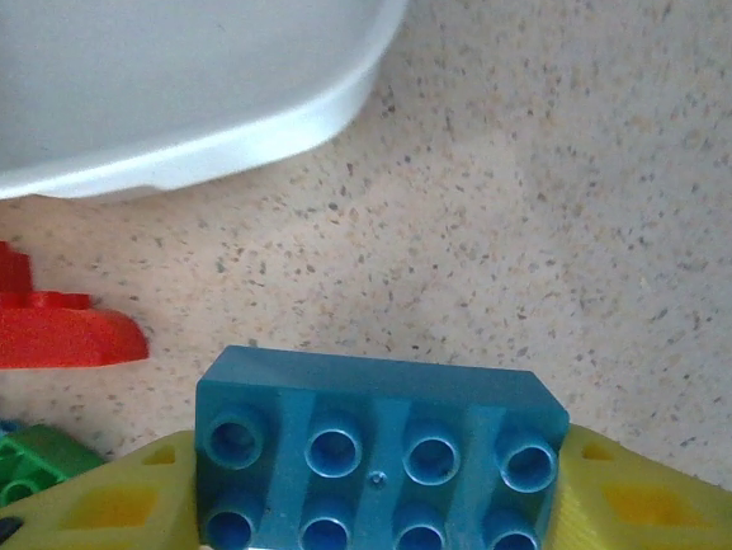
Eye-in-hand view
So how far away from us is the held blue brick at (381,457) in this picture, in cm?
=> 8 centimeters.
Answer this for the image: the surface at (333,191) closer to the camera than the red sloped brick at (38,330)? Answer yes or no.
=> No.
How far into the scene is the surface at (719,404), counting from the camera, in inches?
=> 7 inches.
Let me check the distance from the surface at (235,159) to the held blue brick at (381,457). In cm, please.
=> 11 centimeters.
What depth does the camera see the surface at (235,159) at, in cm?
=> 16 centimeters.
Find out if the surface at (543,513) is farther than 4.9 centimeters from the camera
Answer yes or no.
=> Yes.
